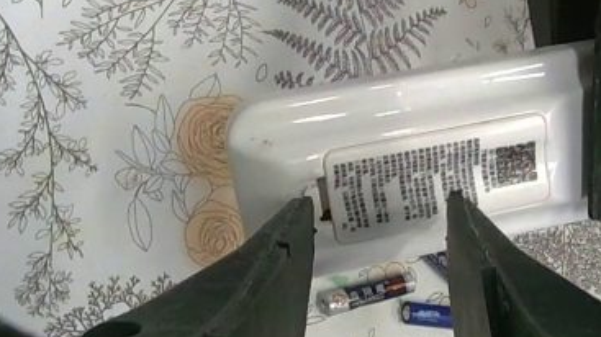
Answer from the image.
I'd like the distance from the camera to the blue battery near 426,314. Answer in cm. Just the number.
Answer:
28.5
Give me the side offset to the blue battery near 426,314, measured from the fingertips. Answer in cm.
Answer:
1.9 to the right
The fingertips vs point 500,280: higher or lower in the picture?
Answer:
higher
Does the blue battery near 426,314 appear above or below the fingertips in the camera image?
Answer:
below
